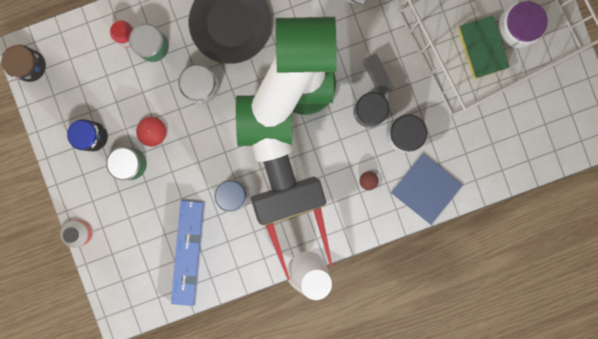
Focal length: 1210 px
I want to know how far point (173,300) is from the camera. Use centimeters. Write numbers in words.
Two hundred forty-six centimetres.
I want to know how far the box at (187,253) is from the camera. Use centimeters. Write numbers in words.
Two hundred forty-six centimetres.
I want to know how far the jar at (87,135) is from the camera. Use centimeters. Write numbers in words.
Two hundred thirty-five centimetres.
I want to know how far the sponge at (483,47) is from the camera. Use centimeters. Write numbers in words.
Two hundred forty-six centimetres.
